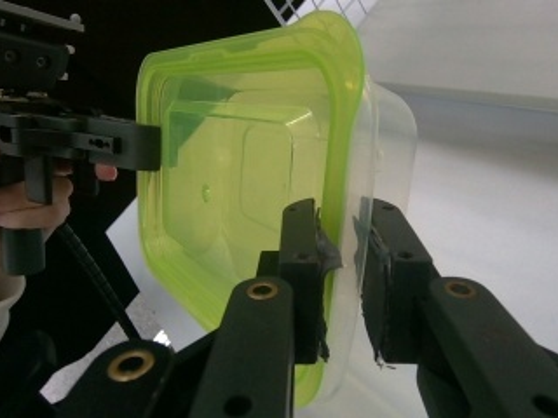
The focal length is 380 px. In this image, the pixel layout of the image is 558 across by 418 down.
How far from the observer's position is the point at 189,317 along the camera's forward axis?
0.333 metres

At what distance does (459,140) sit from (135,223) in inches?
15.14

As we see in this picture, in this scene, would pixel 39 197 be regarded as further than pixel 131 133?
Yes

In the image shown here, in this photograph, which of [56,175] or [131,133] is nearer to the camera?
[131,133]

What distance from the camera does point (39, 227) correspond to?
0.944ft

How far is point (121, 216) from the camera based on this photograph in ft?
1.683

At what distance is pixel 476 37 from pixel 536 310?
217 millimetres

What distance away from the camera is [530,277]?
191mm

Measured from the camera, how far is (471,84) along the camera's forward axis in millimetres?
266

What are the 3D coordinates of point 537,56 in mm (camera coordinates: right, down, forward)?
(176, -104, 244)

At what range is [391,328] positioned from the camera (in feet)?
0.243

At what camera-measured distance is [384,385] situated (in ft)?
0.683

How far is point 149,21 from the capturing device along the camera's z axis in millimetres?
1033

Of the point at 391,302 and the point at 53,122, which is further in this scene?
the point at 53,122

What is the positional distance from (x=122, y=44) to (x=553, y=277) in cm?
111.6

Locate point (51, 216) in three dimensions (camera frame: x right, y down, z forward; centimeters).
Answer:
(-16.6, 0.6, 28.9)

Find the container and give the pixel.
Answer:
[234,183]

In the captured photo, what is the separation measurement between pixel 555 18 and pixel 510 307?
0.209 m
